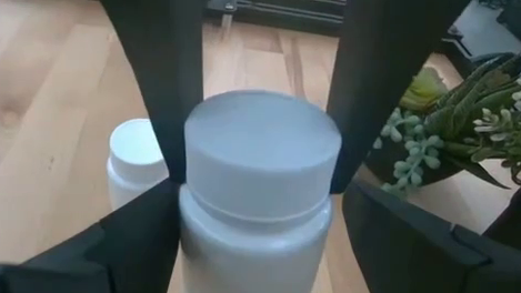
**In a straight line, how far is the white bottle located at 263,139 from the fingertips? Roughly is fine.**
approx. 3 cm

